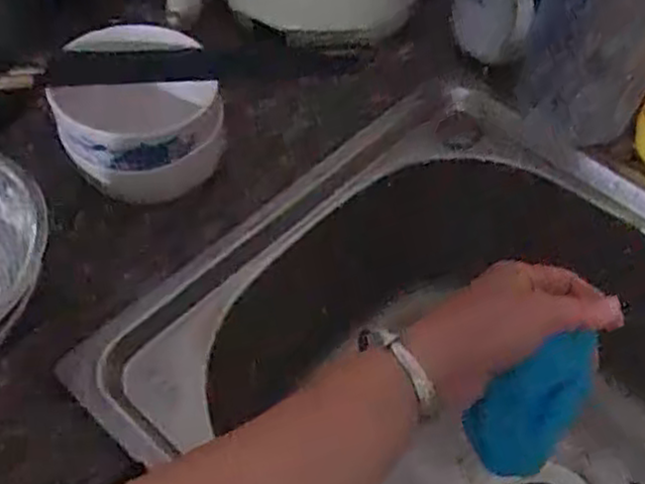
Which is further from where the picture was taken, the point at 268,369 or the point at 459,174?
the point at 459,174

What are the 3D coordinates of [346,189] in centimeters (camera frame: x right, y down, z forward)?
(1.7, -3.8, 53.6)

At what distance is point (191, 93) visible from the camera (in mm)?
484

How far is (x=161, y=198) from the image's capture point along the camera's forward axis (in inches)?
19.63

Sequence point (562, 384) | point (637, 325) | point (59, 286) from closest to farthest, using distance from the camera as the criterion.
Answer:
1. point (562, 384)
2. point (59, 286)
3. point (637, 325)

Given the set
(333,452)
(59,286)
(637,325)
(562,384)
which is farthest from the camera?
(637,325)

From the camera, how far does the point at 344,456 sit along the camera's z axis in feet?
1.144

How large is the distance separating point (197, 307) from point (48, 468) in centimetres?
12.5

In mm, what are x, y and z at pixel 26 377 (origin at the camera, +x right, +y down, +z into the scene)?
(-168, 77, 431)

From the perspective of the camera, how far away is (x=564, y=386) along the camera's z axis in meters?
0.403

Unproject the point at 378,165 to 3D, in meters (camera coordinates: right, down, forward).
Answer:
(0.042, -0.057, 0.548)

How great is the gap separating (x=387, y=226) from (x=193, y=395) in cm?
18.1

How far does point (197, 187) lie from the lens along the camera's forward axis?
1.646ft

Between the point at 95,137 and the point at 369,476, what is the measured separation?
9.85 inches

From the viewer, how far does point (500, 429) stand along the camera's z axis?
41.1 centimetres

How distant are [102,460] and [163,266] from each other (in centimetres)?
12.7

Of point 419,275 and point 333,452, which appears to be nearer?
point 333,452

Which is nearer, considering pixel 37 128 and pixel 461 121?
pixel 37 128

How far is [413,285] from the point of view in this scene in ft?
1.764

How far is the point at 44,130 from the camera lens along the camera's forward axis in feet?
1.668

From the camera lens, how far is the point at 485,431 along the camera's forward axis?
41.0 centimetres

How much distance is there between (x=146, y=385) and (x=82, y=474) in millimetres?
64

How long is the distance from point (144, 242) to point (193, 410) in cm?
11.2
